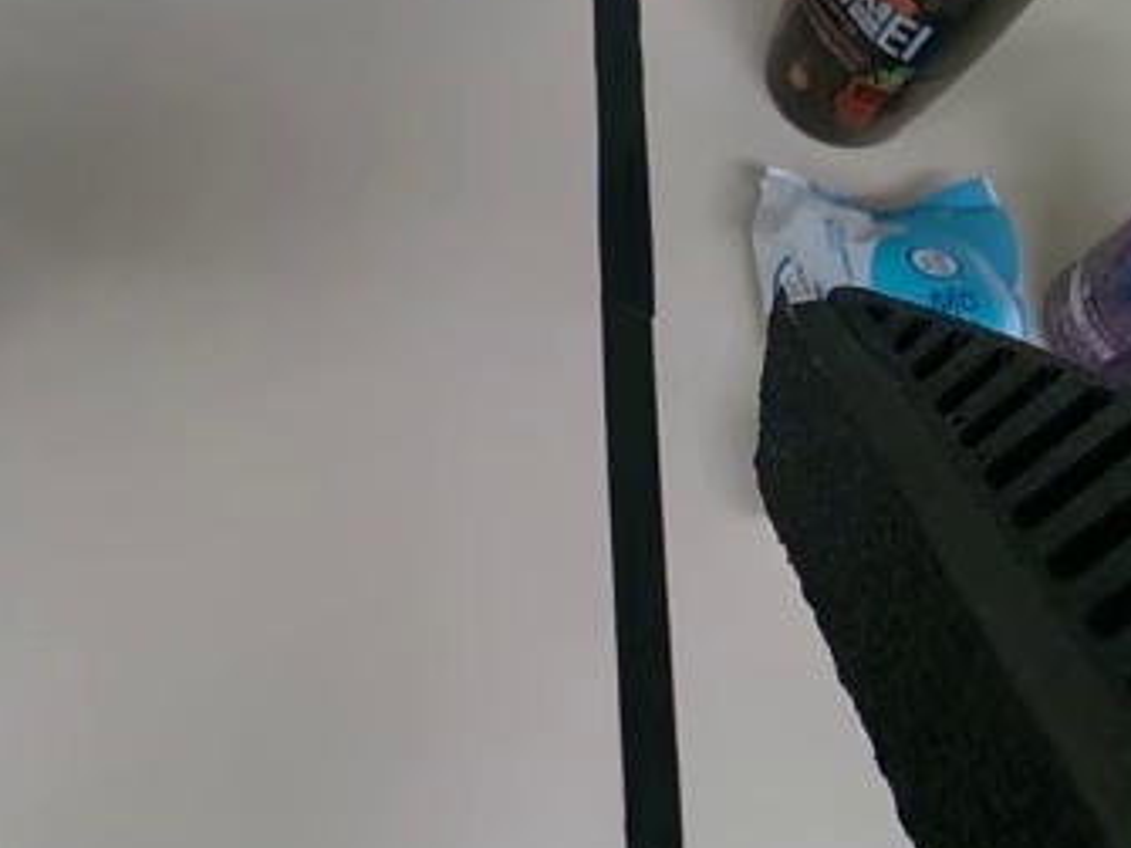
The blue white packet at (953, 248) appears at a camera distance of 17.0 inches.
